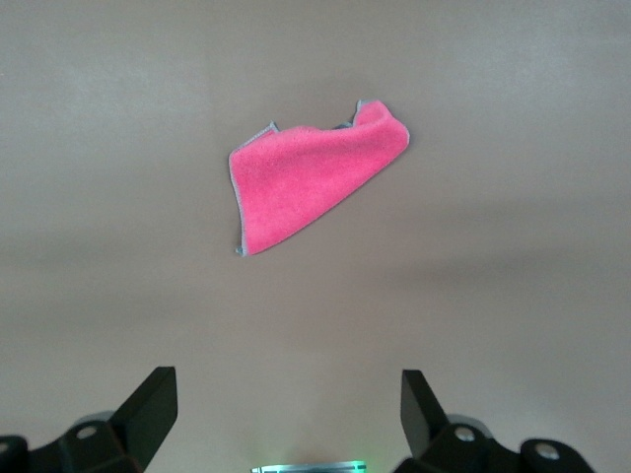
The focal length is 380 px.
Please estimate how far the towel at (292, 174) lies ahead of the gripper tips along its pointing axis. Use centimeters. About 36 cm
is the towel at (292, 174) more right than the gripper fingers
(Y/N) N
